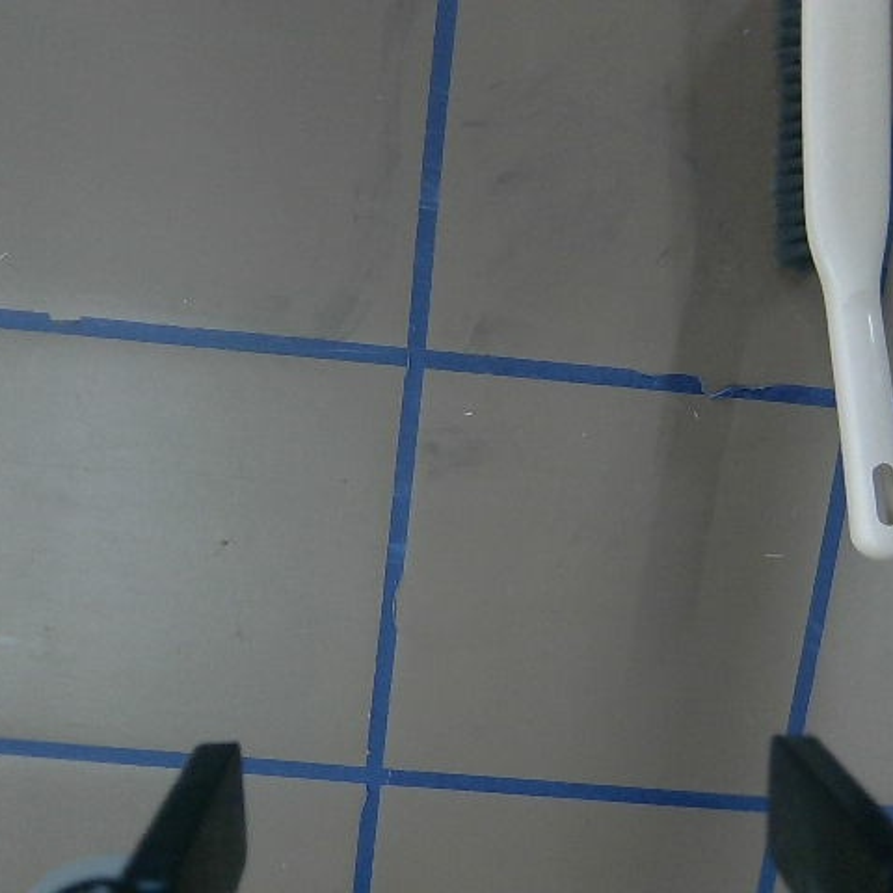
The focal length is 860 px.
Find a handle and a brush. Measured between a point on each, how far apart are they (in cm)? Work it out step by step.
Handle: at (873, 466), depth ≈ 38.6 cm
Brush: at (832, 41), depth ≈ 38.3 cm
Gap across the image ≈ 19.1 cm
Depth gap = 38.6 - 38.3 = 0.3 cm
Straight-line distance = √(gap across the image² + depth gap²) = √(19.1² + 0.3²) = 19.1 cm
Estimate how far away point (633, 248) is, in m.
0.447
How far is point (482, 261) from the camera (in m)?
0.447
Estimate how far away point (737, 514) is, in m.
0.472
